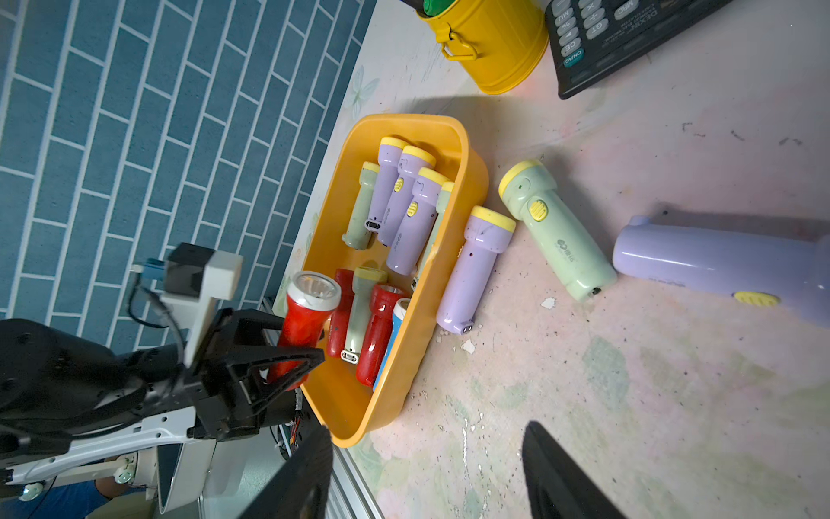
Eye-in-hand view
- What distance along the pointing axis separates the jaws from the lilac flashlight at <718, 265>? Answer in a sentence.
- The remaining forward travel before the fingers are even with the lilac flashlight at <718, 265> is 0.098 meters.
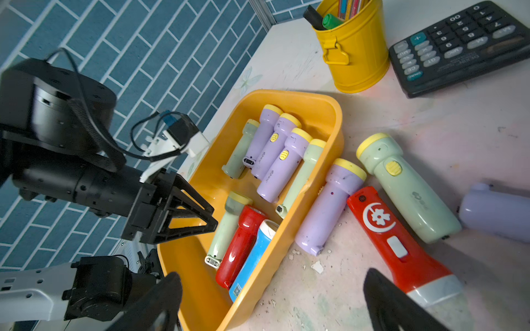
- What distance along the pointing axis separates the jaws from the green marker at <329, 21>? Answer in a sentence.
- The remaining forward travel before the fingers are even with the green marker at <329, 21> is 0.236 meters.
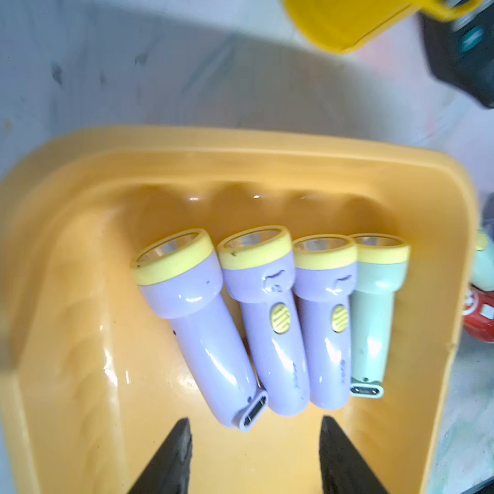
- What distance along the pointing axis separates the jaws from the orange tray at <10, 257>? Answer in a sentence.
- The remaining forward travel before the fingers are even with the orange tray at <10, 257> is 0.023 meters.
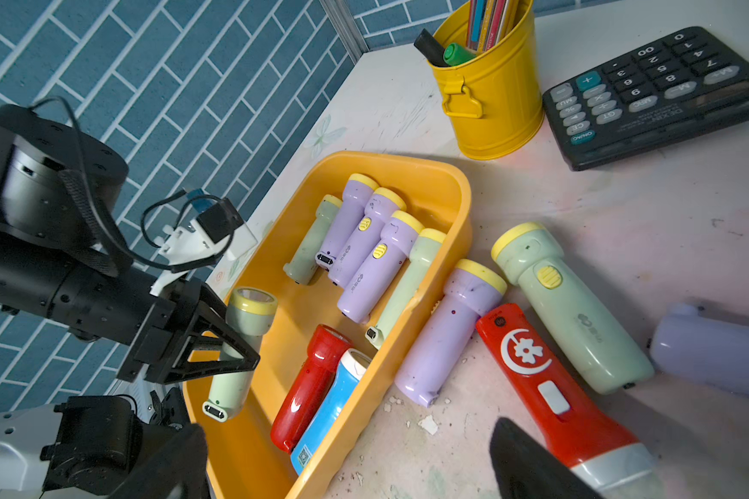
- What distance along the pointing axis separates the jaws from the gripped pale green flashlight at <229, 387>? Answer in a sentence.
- The remaining forward travel before the fingers are even with the gripped pale green flashlight at <229, 387> is 0.125 meters.
